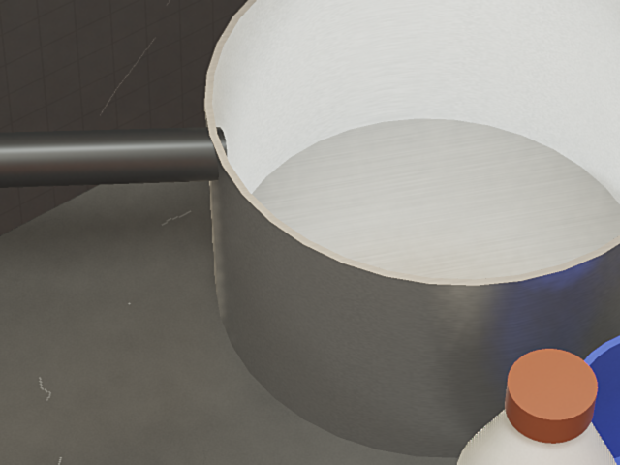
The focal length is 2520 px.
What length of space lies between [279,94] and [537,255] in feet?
0.440

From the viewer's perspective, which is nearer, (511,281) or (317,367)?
(511,281)

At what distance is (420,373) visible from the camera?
100.0 cm

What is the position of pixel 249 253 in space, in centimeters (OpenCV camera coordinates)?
(-2.4, 0.8, 100.8)

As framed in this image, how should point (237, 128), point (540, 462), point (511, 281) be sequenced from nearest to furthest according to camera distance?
1. point (540, 462)
2. point (511, 281)
3. point (237, 128)

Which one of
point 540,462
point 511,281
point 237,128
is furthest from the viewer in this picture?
point 237,128

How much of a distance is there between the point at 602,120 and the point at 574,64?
28 millimetres

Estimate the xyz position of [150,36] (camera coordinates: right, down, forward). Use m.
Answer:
(-0.095, -0.117, 1.508)

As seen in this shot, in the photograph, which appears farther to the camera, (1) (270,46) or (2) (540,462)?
(1) (270,46)

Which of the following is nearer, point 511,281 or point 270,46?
point 511,281

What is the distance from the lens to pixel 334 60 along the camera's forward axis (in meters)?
1.124

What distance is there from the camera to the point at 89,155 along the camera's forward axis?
98.8 centimetres

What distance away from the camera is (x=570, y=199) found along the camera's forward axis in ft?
3.725

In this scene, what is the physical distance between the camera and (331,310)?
98.8 cm

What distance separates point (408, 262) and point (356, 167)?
6.1 centimetres

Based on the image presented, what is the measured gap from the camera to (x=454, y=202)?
113.3cm

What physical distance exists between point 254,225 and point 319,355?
0.209 ft

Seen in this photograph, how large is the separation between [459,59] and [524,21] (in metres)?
0.041

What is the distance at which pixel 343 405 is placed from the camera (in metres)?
1.032

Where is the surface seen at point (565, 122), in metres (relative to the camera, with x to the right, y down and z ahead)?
(0.115, -0.050, 1.139)

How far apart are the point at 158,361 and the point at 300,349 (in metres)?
0.082

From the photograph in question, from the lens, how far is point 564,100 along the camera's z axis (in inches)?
44.51

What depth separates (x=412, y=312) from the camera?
972 mm
